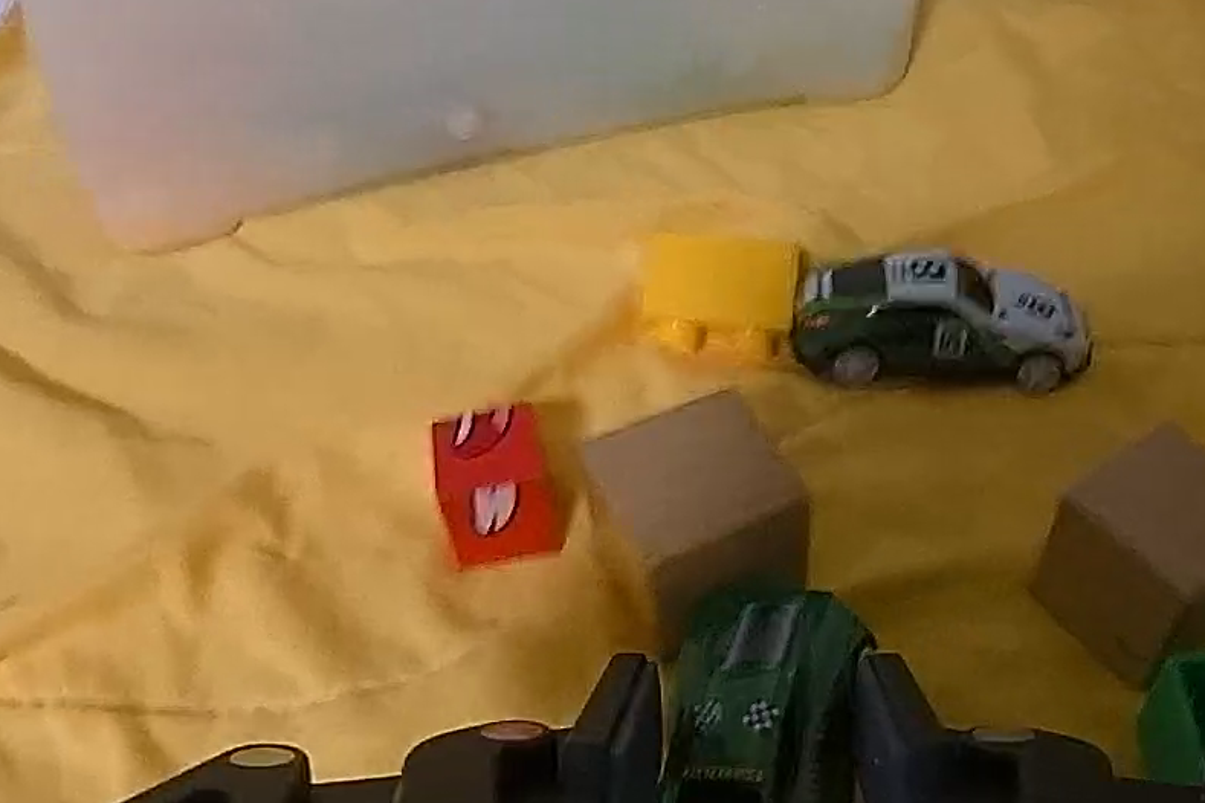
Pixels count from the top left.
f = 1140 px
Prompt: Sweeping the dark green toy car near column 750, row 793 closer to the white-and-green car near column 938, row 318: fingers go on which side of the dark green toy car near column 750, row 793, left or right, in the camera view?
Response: left

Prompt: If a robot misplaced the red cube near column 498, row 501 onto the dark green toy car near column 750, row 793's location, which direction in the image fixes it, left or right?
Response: left

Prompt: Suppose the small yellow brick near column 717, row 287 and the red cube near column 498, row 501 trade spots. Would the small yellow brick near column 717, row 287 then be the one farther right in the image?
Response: no

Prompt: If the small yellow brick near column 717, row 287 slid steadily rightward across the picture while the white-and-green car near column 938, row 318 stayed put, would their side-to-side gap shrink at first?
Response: yes

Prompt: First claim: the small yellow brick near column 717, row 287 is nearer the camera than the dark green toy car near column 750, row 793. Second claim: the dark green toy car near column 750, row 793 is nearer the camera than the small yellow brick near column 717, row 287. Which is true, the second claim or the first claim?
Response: the second claim

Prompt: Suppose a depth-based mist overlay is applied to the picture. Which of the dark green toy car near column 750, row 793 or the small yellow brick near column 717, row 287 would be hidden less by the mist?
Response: the dark green toy car

